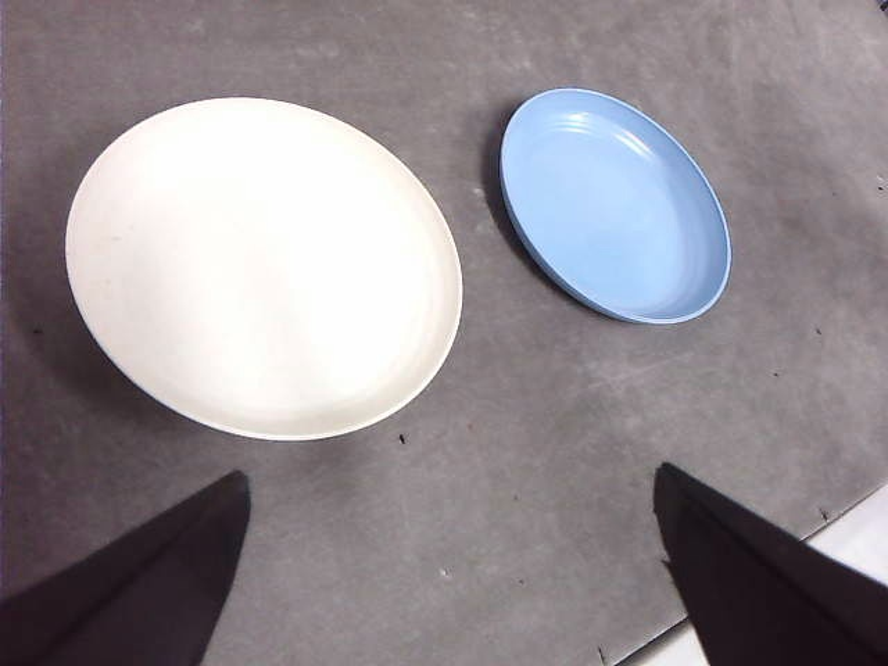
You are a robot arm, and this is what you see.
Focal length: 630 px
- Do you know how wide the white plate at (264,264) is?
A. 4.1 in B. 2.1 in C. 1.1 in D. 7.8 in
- D
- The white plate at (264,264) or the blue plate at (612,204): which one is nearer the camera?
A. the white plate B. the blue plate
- A
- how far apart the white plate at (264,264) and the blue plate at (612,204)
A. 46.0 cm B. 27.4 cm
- B
